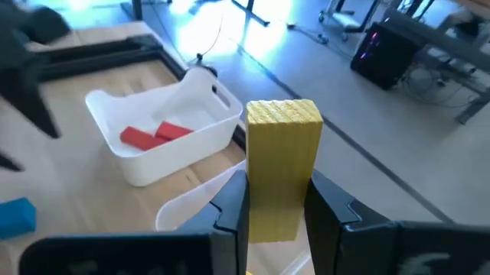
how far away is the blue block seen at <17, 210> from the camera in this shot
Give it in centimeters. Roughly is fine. 27 centimeters
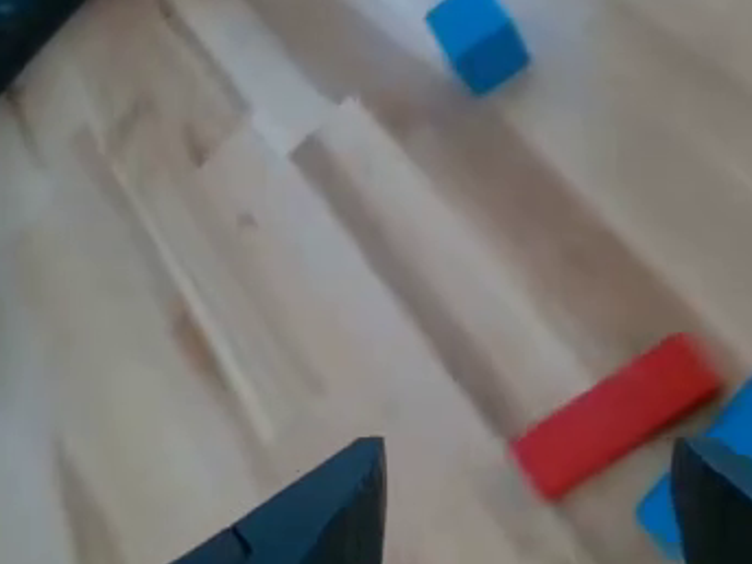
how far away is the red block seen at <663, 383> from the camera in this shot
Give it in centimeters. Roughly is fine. 25 centimeters
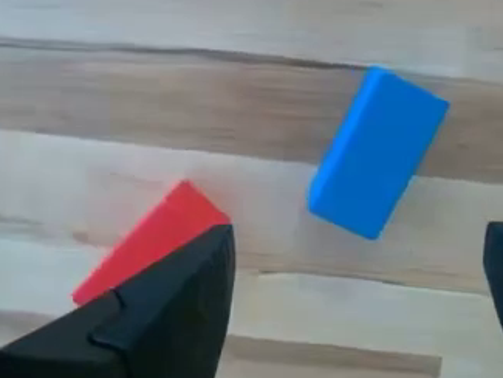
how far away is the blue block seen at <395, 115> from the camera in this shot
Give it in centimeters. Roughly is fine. 19 centimeters
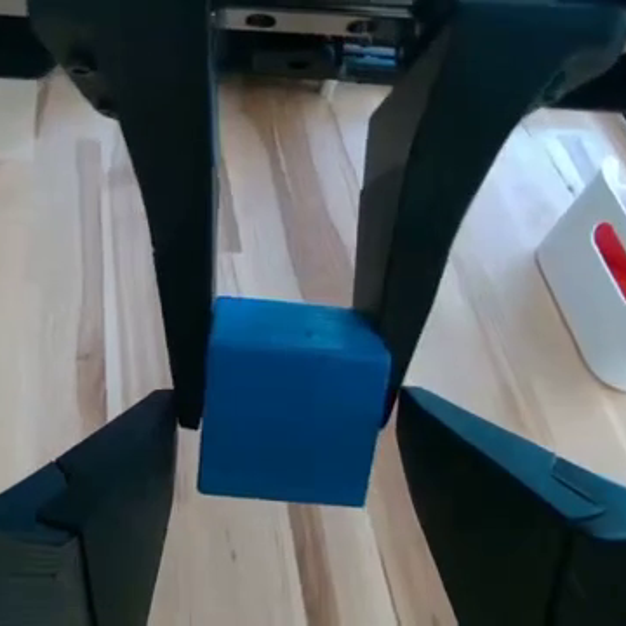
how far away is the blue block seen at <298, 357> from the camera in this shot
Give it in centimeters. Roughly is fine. 9 centimeters
